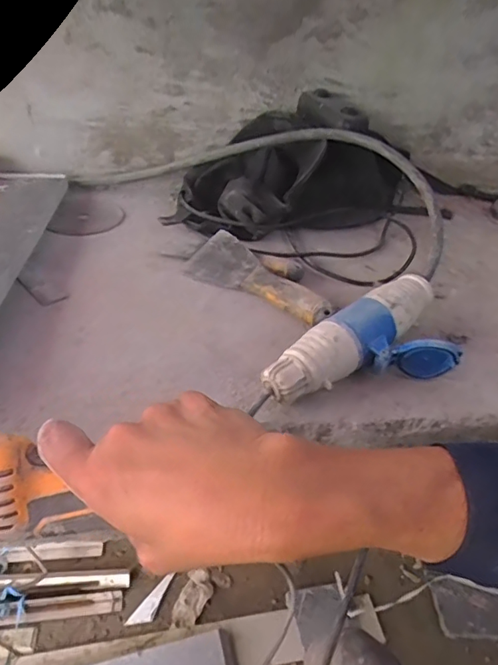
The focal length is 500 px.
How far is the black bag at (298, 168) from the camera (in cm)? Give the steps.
Opposite edges: (160, 218), (396, 185)
Physical size ≈ 30.4 cm
Apparent size = √((396 − 160)² + (218 − 185)²) = 238 px
Distance = focal length × physical size / apparent size = 500 × 30.4 / 238 = 63.9 cm
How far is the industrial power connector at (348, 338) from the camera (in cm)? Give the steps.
Opposite edges: (260, 375), (433, 298)
Physical size ≈ 15.6 cm
Apparent size = √((433 − 260)² + (375 − 298)²) = 189 px
Distance = focal length × physical size / apparent size = 500 × 15.6 / 189 = 41.3 cm
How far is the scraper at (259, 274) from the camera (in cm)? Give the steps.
Opposite edges: (193, 254), (334, 310)
Physical size ≈ 15.9 cm
Apparent size = √((334 − 193)² + (310 − 254)²) = 152 px
Distance = focal length × physical size / apparent size = 500 × 15.9 / 152 = 52.3 cm
